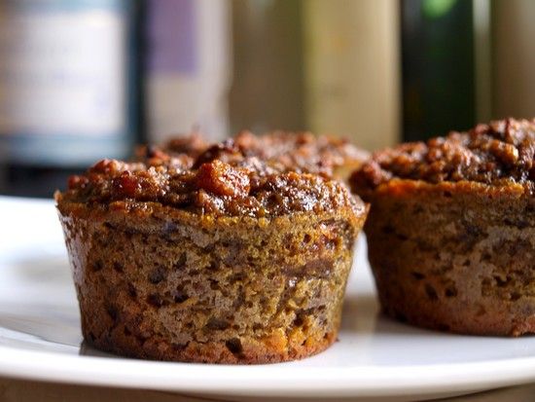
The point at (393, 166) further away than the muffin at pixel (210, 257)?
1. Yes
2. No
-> 1.
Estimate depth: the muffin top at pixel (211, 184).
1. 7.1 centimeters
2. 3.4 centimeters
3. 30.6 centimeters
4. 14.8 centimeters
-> 3.
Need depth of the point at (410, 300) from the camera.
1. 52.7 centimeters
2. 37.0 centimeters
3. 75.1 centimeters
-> 2.
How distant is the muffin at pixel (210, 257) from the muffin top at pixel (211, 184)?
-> 1.7 centimeters
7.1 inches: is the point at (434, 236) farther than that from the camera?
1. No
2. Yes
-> 2.
